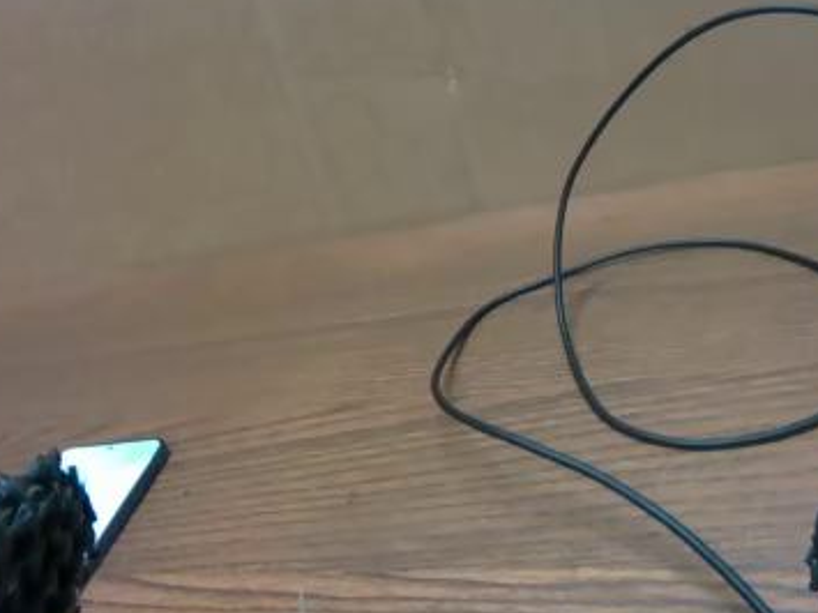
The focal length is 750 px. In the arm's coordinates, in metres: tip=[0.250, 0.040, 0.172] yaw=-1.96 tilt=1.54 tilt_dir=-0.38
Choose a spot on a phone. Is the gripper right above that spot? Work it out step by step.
Phone: pixel (120, 466)
Spot straight below the gripper: below the image
Gap right in the image ≈ -0.264 m
Gap up in the image ≈ 0.258 m
Image right, in the arm's axes = (cos(yaw), sin(yaw)) = (cos(-1.96), sin(-1.96)) = (-0.379, -0.925)
Image up, in the arm's axes = (-sin(yaw), cos(yaw)) = (0.925, -0.379)
Move = gap right × image right + gap up × image up = -0.264 × (-0.379, -0.925) + 0.258 × (0.925, -0.379) = (0.339, 0.146) m
New position = tip + move = (0.250, 0.040) + (0.339, 0.146) = (0.589, 0.186) m
Length of the move = √(0.339² + 0.146²) = 0.369 m
Lined up (within 0.02 m)? 0.369 ≥ 0.02, so no
